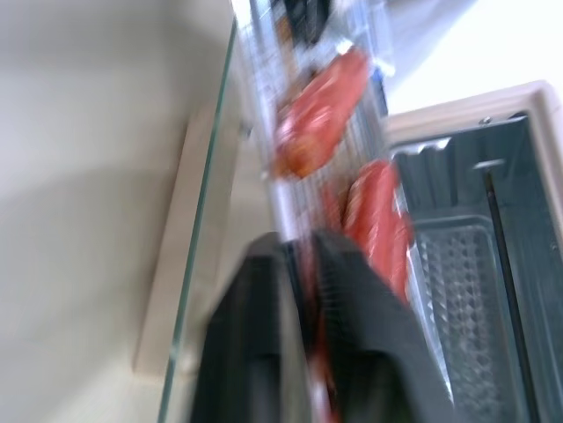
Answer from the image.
how far is the point at x=466, y=171 from the point at x=466, y=107 in real life -> 6.2 cm
Depth order question: does the point at x=91, y=308 come after the point at x=466, y=107 going away from the camera? Yes or no? -> no
For the point at x=350, y=207 and the point at x=152, y=223, which is farther from the camera? -> the point at x=152, y=223
